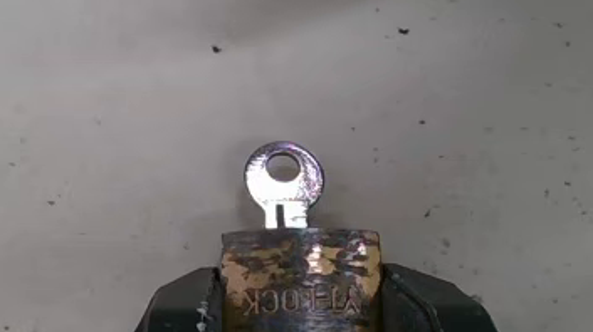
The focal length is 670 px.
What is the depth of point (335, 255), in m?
0.092
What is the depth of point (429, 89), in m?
0.117
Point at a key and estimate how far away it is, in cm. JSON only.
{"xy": [283, 181], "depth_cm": 10.9}
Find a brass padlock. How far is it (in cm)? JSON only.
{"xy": [303, 311], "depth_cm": 9.1}
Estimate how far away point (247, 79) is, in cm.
12.0
